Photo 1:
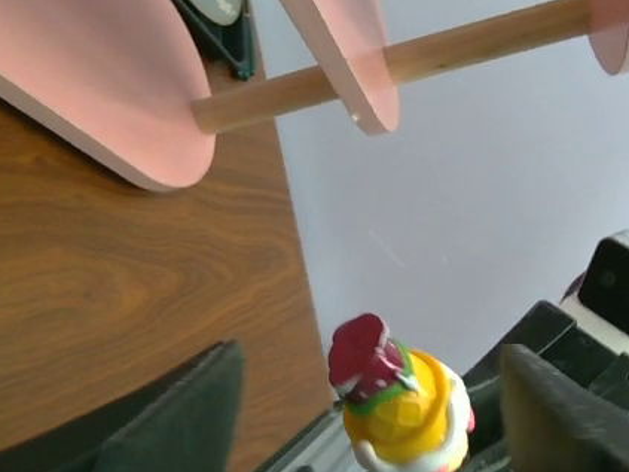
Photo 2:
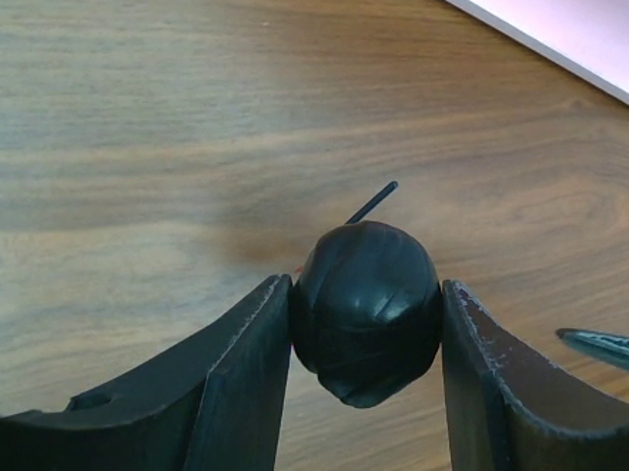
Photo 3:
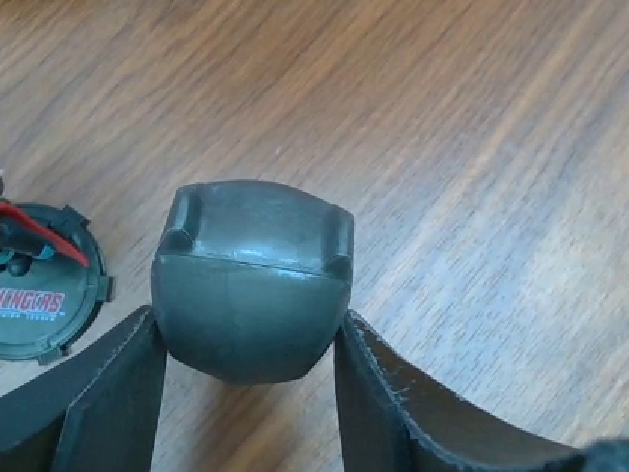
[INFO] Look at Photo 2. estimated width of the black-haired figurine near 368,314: 4 centimeters
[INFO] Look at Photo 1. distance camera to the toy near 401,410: 16 centimeters
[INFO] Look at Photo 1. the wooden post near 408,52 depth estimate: 44 centimeters
